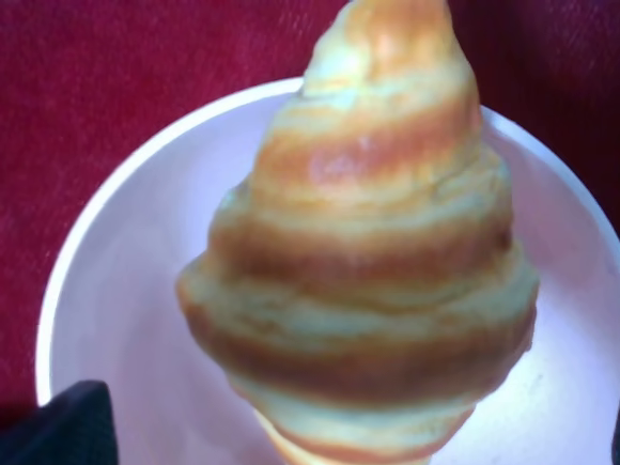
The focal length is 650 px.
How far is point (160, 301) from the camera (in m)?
0.200
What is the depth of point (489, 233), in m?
0.136
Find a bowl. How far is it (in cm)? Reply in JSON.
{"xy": [532, 448], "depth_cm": 19.4}
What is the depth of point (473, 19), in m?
0.216
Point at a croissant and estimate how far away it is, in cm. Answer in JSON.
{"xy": [359, 293], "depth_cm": 12.9}
